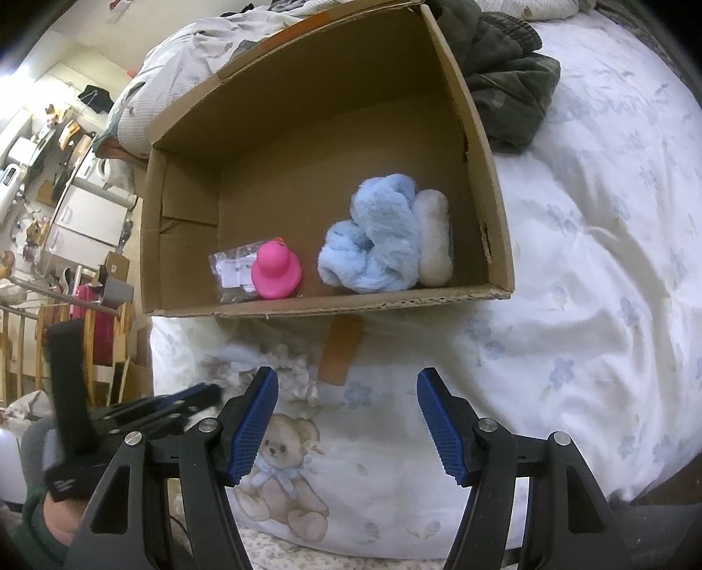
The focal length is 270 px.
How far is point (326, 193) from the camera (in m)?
0.223
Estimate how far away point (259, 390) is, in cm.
9.8
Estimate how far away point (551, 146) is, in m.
0.157
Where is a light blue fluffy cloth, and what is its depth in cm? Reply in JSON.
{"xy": [369, 252], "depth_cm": 17.9}
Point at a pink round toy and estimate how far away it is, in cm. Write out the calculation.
Pixel: (276, 272)
Endpoints: (257, 253), (292, 291)
Span in pixels = √((292 − 257)² + (291 − 253)²) = 52 px
Actual span ≈ 4.3 cm
Depth = focal length × actual span ÷ span in pixels = 270 × 4.3 ÷ 52 = 22.3 cm
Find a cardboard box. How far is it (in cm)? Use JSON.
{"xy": [359, 91], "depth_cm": 17.8}
